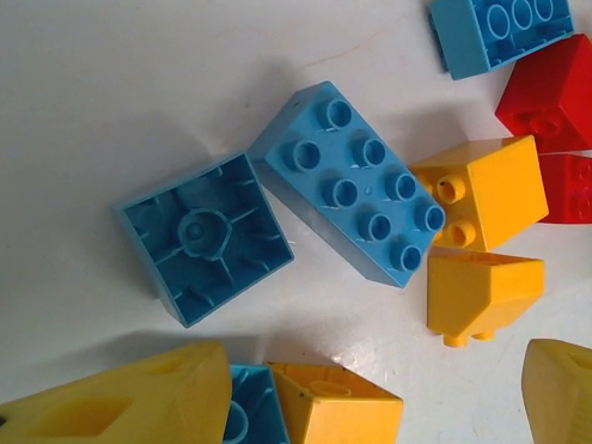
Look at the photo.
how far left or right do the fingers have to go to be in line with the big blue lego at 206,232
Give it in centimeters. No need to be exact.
4 cm to the left

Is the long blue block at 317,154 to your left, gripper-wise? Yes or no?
yes

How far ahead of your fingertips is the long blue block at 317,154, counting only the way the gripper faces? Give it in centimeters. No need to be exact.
5 cm

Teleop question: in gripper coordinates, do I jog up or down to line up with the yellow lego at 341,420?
down

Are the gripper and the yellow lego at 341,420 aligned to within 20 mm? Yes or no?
no

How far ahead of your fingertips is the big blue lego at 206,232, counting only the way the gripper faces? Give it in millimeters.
36 mm

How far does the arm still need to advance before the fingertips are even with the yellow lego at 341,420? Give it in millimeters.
16 mm

